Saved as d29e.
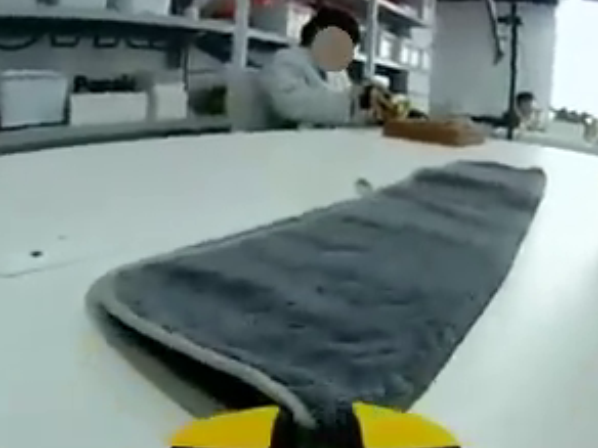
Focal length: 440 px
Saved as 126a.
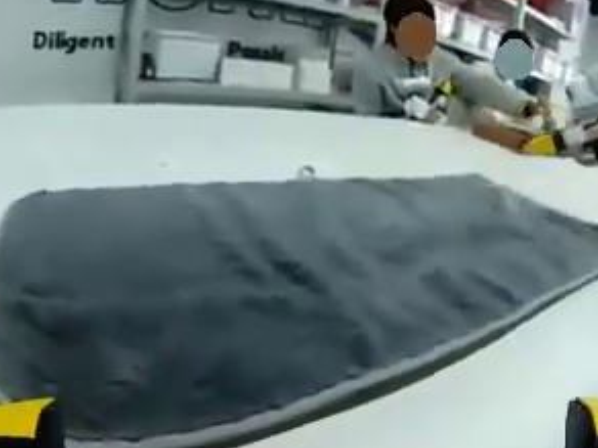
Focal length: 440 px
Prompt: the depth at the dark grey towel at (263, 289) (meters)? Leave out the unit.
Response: 0.28

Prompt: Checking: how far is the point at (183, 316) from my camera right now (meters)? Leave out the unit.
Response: 0.24

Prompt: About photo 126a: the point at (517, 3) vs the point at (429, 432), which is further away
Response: point at (517, 3)

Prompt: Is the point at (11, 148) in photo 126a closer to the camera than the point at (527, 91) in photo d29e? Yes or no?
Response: yes

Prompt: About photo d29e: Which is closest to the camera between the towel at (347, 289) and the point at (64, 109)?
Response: towel at (347, 289)

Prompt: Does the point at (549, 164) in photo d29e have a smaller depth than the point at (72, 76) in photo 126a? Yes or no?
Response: yes

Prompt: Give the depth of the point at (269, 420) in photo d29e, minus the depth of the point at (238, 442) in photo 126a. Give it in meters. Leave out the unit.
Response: -0.07

